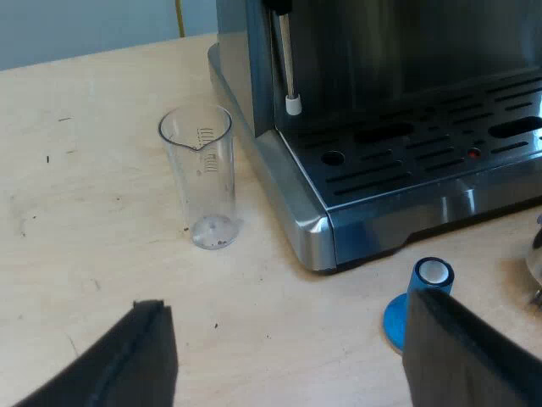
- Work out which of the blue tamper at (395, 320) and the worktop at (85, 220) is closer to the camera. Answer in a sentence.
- Of the blue tamper at (395, 320) and the worktop at (85, 220), the camera is closer to the blue tamper.
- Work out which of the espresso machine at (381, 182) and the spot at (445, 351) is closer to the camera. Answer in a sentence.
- Of the espresso machine at (381, 182) and the spot at (445, 351), the camera is closer to the spot at (445, 351).
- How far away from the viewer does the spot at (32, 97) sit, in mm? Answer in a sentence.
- The camera sees the spot at (32, 97) at a depth of 603 millimetres.
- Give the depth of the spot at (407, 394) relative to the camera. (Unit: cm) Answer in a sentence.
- The range from the camera to the spot at (407, 394) is 33.7 centimetres.
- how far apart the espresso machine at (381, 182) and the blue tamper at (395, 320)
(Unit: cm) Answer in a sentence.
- Going straight from the espresso machine at (381, 182) to the blue tamper at (395, 320) covers 10.5 centimetres.
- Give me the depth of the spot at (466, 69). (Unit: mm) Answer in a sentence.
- Measured from the camera, the spot at (466, 69) is 485 millimetres away.
